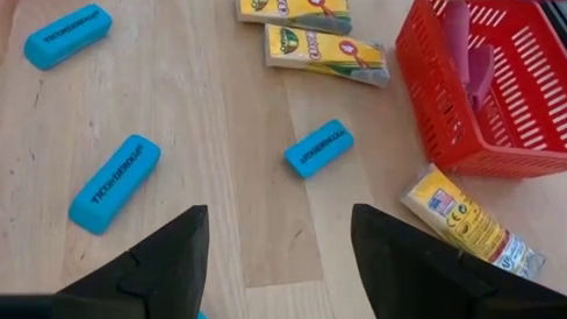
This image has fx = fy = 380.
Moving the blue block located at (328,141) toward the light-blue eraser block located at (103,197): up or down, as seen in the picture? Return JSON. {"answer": "down"}
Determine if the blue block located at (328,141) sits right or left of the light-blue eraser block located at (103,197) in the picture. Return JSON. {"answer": "right"}
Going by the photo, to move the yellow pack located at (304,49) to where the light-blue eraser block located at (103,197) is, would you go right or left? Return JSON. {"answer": "left"}
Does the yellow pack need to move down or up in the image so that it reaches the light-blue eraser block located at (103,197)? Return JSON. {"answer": "down"}
